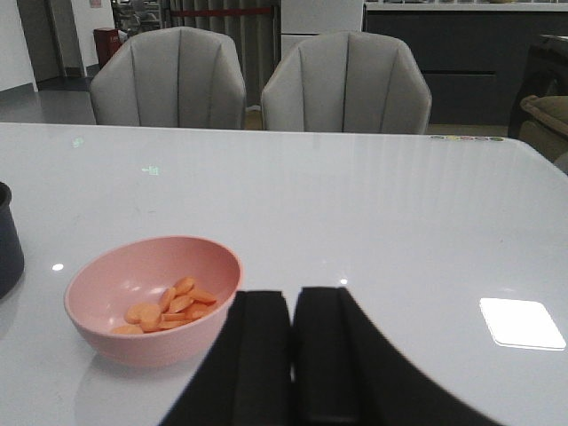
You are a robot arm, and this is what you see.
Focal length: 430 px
[request] How far does pixel column 229, row 239 lie from the point of view of this shot?
A: 83.6 centimetres
B: 51.1 centimetres
C: 223.9 centimetres
D: 136.8 centimetres
[reply] B
[request] How far does pixel column 184, row 143 lie from the point of view of this shot?
A: 53.3 centimetres
B: 131.7 centimetres
C: 83.8 centimetres
[reply] C
[request] How far does pixel column 91, row 384 lie from the point of view of this shot?
A: 69.7 centimetres
B: 32.3 centimetres
[reply] B
[request] How far does pixel column 390, row 112 lie from the point of view of this shot?
A: 112.2 centimetres
B: 57.5 centimetres
C: 219.0 centimetres
[reply] A
[request] How far does pixel column 347, row 143 lie from the point of view of this shot?
A: 152.7 centimetres
B: 81.7 centimetres
C: 43.7 centimetres
[reply] B
[request] How far does pixel column 79, row 401 lie from the point of view of this shot?
A: 31.0 centimetres
B: 61.6 centimetres
[reply] A
[request] what is distance of pixel column 98, row 144 to the camera
A: 28.8 centimetres
B: 84.7 centimetres
C: 145.2 centimetres
D: 49.4 centimetres
[reply] B
